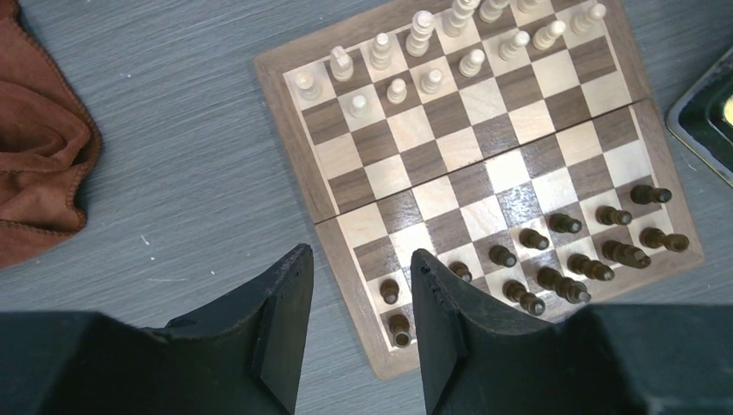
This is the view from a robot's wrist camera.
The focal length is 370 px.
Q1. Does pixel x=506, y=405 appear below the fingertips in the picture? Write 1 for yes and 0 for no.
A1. 1.

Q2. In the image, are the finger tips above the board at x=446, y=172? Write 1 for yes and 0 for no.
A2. 0.

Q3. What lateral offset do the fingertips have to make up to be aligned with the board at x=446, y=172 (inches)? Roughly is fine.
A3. Should be 3 inches to the right.

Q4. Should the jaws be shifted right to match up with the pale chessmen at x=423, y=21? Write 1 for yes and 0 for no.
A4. 1

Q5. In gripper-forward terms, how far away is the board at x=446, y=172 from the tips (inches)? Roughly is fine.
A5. That'd be 5 inches.

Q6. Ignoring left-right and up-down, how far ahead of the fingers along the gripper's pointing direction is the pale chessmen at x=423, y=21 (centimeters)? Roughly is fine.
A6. 17 centimeters in the pointing direction.

